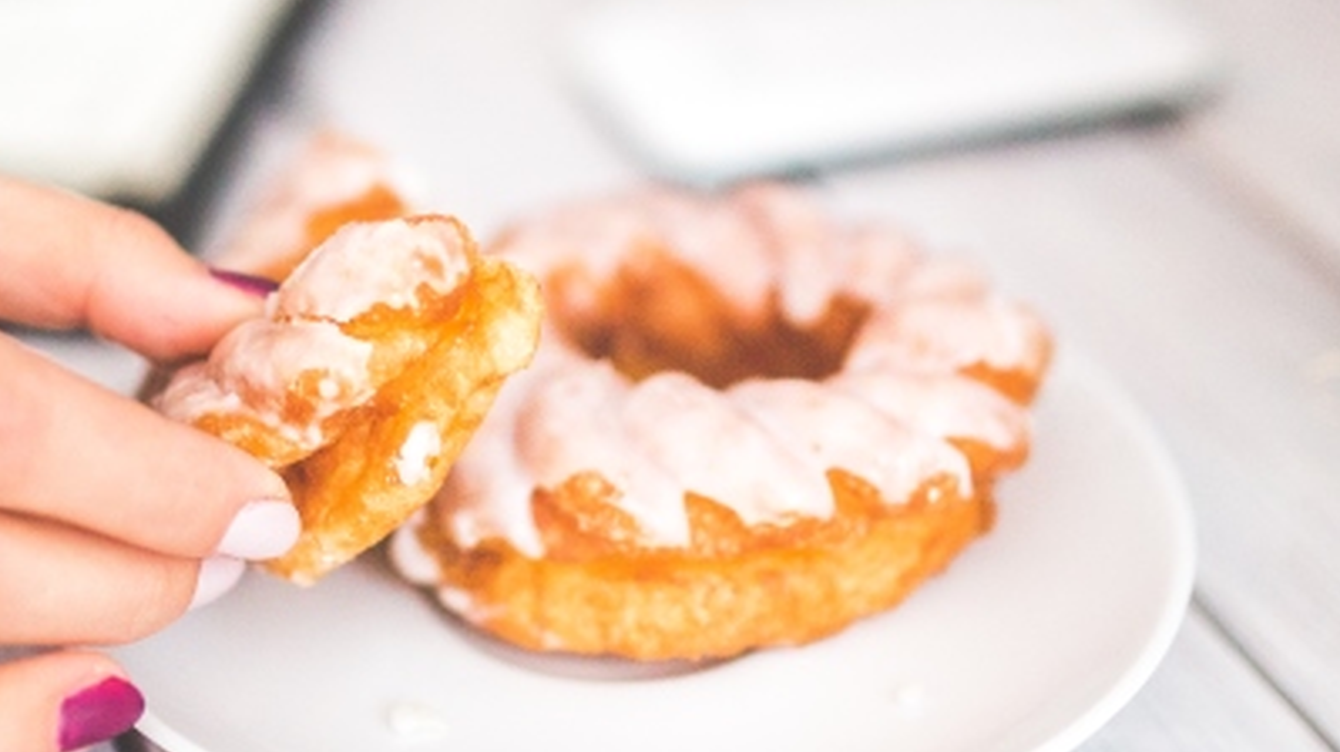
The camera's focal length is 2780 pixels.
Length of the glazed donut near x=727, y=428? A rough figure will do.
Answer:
~10 centimeters
